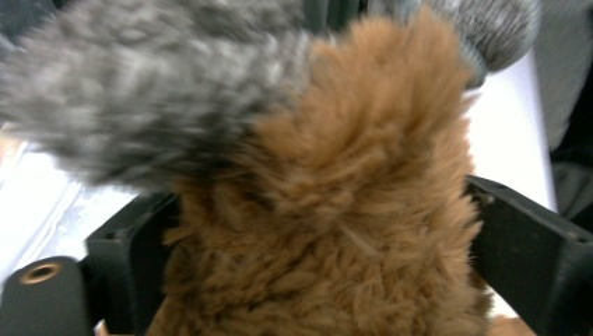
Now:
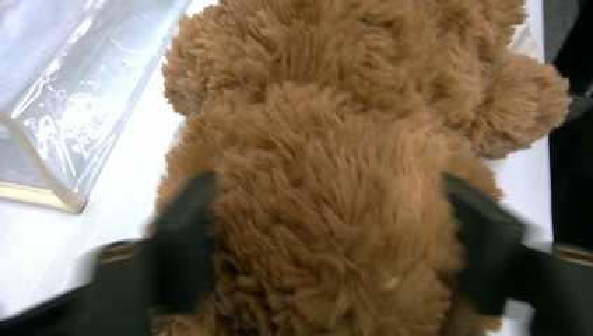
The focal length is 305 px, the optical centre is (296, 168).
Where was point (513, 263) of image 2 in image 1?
on the gripper
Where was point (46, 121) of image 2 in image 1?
hidden
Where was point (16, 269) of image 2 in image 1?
out of view
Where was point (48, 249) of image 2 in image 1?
out of view
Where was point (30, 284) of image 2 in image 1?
out of view
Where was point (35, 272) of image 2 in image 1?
out of view
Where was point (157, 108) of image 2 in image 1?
hidden
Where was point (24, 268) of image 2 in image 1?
out of view
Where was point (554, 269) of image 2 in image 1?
on the gripper
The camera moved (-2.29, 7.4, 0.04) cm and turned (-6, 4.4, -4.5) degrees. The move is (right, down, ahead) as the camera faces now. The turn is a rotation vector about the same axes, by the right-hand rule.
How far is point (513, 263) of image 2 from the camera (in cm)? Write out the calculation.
In image 1: it moves with the camera, so can't triangulate
Depth by eye ≈ 6.3 cm
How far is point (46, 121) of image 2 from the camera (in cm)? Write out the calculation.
In image 1: hidden, so can't triangulate
Depth by eye ≈ 24.3 cm
